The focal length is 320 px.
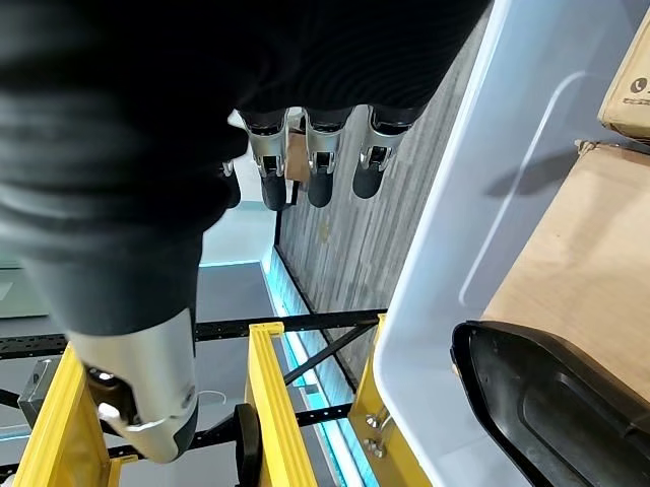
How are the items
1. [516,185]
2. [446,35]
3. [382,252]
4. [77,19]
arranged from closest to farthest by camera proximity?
[77,19] → [446,35] → [516,185] → [382,252]

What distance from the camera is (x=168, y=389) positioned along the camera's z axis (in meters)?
0.072

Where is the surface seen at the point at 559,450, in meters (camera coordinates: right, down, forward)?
(0.192, 0.148, 0.247)

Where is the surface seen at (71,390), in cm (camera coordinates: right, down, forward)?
(-36.1, 19.9, 48.8)

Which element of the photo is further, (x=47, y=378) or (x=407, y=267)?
(x=47, y=378)

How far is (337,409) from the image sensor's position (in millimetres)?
1032

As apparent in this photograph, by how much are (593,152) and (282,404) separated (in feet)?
1.711

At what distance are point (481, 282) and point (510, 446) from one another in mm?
156

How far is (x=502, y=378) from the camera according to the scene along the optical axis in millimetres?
288

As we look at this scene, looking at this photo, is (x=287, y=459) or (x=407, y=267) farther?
(x=287, y=459)

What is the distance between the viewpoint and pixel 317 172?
173 mm

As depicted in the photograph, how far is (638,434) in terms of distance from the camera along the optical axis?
7.78 inches

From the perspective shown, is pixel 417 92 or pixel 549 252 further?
pixel 549 252

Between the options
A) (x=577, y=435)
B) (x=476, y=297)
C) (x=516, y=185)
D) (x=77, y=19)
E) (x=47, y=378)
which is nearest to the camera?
(x=77, y=19)

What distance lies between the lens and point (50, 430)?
0.435 meters

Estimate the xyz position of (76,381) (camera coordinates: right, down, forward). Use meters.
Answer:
(-0.363, 0.192, 0.503)

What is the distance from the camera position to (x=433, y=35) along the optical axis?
68mm

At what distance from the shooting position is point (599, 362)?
0.234m

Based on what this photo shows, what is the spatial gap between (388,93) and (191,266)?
63 millimetres

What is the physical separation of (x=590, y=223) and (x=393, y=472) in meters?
0.762

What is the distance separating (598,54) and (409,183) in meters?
0.789

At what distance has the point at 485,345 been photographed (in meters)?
0.300

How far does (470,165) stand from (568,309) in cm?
13.9
